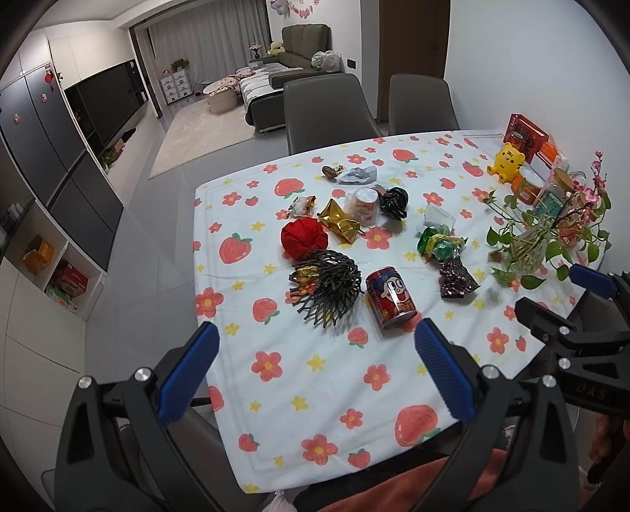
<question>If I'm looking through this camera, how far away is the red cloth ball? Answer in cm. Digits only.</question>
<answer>44.2</answer>
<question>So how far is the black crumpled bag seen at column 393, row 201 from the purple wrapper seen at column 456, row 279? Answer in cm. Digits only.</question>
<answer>21.5</answer>
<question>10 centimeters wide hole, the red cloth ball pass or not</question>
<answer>yes</answer>
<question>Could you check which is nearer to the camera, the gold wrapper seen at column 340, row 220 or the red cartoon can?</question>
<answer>red cartoon can</answer>
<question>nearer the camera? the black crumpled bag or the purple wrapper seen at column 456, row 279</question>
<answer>purple wrapper</answer>
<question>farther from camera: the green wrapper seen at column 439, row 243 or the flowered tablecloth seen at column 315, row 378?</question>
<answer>green wrapper</answer>
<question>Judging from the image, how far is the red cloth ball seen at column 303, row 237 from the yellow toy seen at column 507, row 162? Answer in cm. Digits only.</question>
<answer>71.5</answer>
